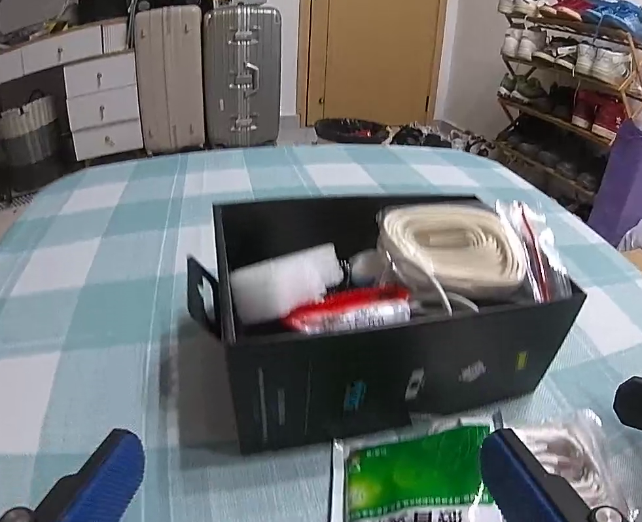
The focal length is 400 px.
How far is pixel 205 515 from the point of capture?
0.465 ft

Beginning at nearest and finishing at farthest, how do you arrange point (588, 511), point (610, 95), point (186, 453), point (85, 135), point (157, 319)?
point (588, 511), point (186, 453), point (157, 319), point (610, 95), point (85, 135)

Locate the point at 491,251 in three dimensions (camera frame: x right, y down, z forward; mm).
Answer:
(92, -7, 206)

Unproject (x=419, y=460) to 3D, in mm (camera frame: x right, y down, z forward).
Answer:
(42, 81, 148)

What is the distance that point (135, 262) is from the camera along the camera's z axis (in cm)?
30.4

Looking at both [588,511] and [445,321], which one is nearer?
[588,511]

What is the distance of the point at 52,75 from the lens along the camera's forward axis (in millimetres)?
1593

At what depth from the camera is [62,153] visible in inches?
65.78

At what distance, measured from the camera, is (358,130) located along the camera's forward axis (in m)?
1.378

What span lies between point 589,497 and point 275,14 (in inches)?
74.27

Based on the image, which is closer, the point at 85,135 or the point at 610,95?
the point at 610,95

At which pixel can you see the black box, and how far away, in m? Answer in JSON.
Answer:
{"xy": [401, 365], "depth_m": 0.160}

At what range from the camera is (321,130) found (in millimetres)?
1289

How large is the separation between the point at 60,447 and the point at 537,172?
1.905 m

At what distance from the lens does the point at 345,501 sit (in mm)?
147

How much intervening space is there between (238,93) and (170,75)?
324mm

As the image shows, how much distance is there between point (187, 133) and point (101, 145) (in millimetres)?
423

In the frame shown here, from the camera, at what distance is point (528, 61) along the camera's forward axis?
1.370m
